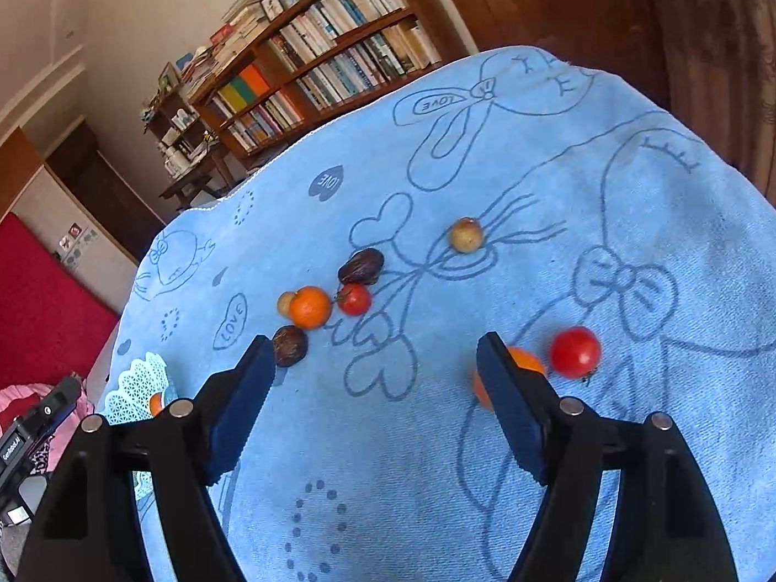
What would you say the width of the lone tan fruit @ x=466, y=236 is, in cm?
2.8
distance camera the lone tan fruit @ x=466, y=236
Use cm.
25.1
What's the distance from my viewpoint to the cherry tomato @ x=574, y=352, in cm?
14.6
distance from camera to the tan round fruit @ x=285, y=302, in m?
0.314
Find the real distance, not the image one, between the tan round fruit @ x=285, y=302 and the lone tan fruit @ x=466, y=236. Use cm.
17.8
